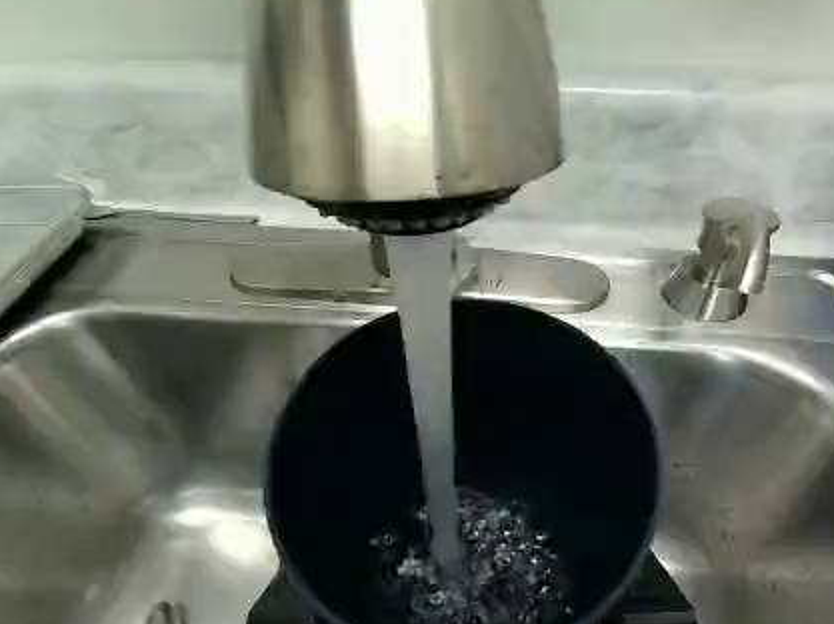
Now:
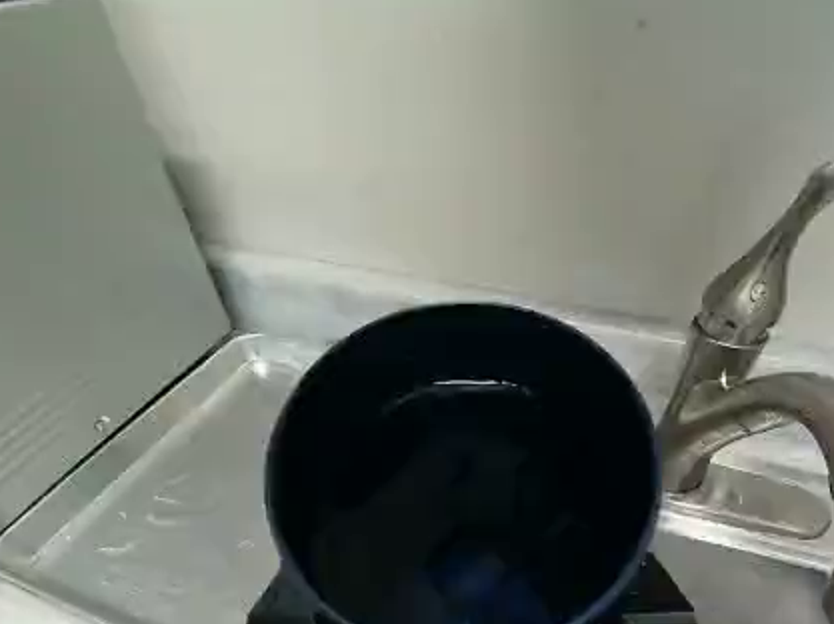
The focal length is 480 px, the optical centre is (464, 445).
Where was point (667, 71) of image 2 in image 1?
out of view
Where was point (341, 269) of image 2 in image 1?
out of view
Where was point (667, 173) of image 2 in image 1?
out of view
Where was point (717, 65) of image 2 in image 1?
out of view
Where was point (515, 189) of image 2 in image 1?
out of view
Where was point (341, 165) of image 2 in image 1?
out of view
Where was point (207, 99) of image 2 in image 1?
out of view
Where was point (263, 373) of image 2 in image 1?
out of view
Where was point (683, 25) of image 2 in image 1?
out of view
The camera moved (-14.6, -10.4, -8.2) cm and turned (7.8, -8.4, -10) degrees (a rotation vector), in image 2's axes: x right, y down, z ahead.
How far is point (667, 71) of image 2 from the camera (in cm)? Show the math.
In image 1: out of view, so can't triangulate
Depth by eye ~ 31.8 cm
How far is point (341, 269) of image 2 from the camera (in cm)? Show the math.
In image 1: out of view, so can't triangulate
Depth by eye ~ 51.0 cm
